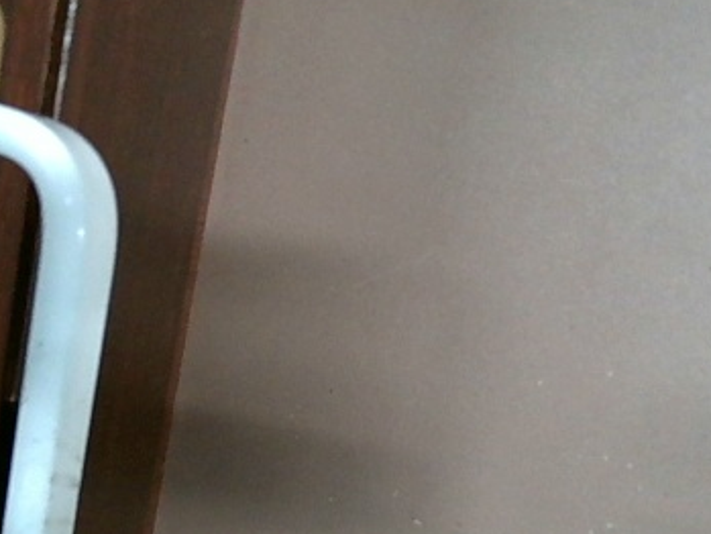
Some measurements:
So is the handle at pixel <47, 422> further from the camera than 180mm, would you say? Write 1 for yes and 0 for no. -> 0
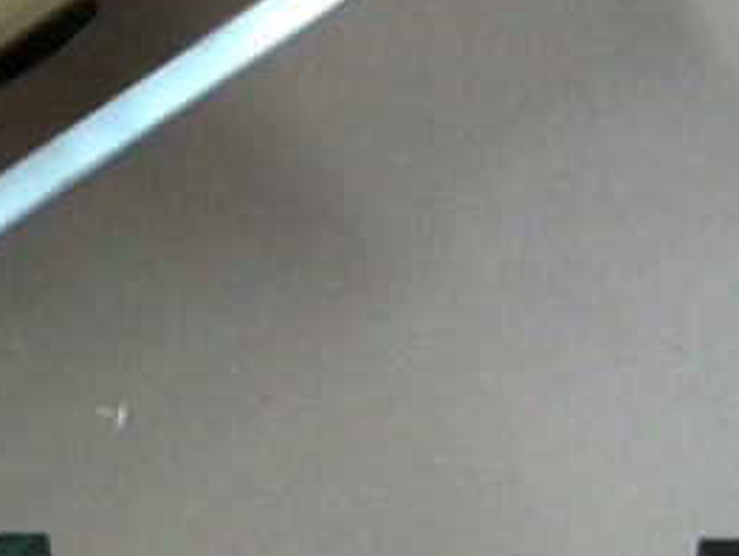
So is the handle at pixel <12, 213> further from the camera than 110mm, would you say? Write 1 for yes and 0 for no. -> 1
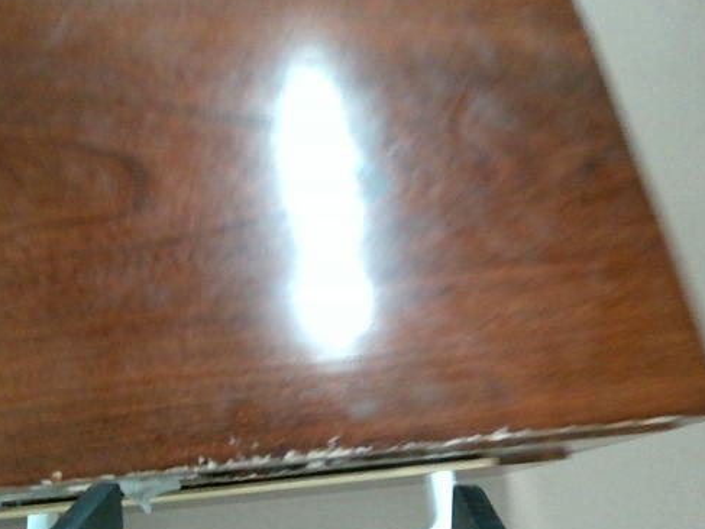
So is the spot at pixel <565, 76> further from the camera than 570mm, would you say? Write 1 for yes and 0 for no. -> 0
